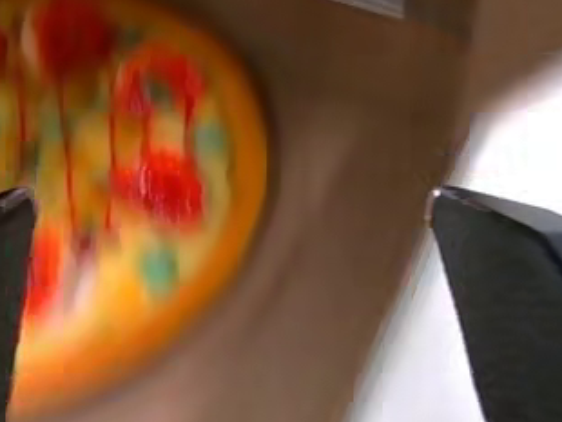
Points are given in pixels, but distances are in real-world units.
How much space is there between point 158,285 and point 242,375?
0.125 feet

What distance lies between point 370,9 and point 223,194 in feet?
0.262

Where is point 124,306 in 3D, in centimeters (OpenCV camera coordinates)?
(-4.5, 2.7, 20.0)

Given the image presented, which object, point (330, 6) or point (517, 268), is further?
point (330, 6)

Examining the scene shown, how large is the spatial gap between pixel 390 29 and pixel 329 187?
5.7 centimetres

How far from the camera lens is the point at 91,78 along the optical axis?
0.723 ft

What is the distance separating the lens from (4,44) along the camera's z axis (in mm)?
222

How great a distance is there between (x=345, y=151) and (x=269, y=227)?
0.035 m

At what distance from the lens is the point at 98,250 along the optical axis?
0.204 metres

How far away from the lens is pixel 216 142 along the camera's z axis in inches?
8.47

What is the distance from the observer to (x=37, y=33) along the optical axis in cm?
22.3

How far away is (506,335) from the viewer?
0.086m

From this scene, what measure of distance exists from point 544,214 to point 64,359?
5.72 inches

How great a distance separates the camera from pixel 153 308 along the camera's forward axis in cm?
20.1

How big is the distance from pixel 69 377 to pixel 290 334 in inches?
2.63

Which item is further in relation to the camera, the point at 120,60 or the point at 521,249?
the point at 120,60

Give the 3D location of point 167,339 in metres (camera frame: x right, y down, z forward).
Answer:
(-0.034, 0.038, 0.210)

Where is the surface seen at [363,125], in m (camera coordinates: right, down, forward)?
(0.026, -0.028, 0.237)

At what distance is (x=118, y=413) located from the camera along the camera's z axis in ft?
0.691

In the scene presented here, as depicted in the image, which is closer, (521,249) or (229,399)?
(521,249)

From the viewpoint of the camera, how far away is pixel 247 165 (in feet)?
0.710
